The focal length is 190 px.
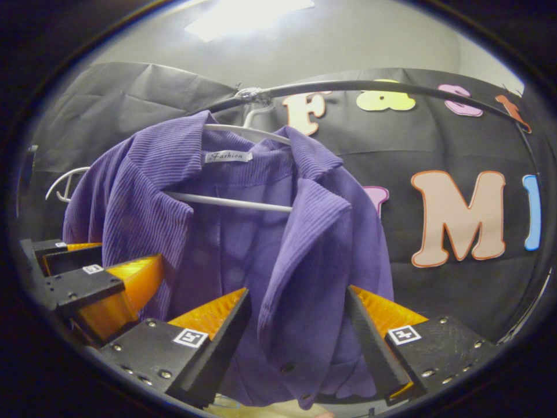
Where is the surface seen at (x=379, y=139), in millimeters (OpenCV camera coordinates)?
(312, -256, 488)

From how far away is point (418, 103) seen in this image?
41.8 cm

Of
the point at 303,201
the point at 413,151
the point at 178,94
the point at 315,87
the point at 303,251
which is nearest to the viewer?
the point at 303,251

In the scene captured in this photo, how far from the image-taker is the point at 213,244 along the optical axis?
17.5 cm

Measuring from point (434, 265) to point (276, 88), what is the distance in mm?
574

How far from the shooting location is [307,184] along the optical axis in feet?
0.521

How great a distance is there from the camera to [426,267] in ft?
1.198

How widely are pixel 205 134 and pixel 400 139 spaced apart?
1.796ft

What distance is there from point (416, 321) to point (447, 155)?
1.846 ft

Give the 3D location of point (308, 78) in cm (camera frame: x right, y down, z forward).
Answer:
(13.5, -77.7, 73.9)

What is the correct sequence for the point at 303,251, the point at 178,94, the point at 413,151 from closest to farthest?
the point at 303,251 → the point at 413,151 → the point at 178,94

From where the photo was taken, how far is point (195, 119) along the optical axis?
16.3 centimetres

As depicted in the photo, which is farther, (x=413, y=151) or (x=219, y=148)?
(x=413, y=151)

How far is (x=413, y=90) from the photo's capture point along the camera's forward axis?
0.465 ft

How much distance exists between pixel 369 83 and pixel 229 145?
0.197 m

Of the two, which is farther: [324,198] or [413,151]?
[413,151]

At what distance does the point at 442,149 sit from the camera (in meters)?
0.362

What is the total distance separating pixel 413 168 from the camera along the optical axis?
412 mm

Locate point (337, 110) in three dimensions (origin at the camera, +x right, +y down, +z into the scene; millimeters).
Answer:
(217, -435, 595)

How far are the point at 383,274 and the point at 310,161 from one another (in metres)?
0.181

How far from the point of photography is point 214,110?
23.0 centimetres

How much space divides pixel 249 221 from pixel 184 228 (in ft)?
0.223

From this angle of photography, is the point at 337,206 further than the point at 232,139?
No
